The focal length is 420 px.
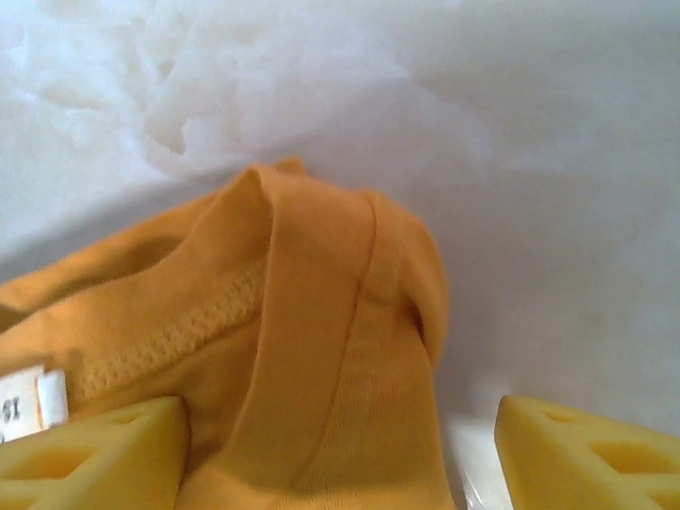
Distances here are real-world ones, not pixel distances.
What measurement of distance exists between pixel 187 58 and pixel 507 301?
10.2 cm

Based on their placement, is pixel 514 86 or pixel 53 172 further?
pixel 53 172

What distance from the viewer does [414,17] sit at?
0.316ft

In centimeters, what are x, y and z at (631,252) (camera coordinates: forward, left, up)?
(9.1, -6.4, 0.2)

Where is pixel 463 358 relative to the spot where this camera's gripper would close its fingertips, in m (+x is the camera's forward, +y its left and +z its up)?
(0.008, -0.029, 0.011)

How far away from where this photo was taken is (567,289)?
95mm

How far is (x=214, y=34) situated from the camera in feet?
0.353

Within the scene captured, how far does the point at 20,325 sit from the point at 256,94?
8.1 cm

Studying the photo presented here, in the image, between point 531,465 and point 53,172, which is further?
point 53,172

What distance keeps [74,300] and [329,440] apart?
0.223ft

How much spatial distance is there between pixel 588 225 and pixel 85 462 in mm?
106

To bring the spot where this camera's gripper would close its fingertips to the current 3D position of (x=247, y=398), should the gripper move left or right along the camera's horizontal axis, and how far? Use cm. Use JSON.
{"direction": "left", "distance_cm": 2.0}

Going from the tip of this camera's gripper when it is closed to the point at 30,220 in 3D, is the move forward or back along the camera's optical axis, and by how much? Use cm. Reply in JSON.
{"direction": "forward", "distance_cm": 3.3}

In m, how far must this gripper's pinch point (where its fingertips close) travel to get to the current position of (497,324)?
0.042

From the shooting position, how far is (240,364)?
9.3cm

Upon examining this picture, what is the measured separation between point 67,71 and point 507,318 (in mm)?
137

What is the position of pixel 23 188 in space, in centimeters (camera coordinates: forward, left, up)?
(12.6, 9.6, 2.2)

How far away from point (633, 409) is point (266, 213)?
0.094 metres

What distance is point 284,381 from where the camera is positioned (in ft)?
0.277

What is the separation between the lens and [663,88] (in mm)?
87

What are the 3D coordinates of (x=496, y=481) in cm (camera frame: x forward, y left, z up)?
(10.2, -3.9, -5.5)

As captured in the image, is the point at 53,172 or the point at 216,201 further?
the point at 53,172

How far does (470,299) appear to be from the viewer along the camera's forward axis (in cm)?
10.0

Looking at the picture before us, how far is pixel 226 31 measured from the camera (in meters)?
0.107

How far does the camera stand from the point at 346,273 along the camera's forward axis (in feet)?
0.277
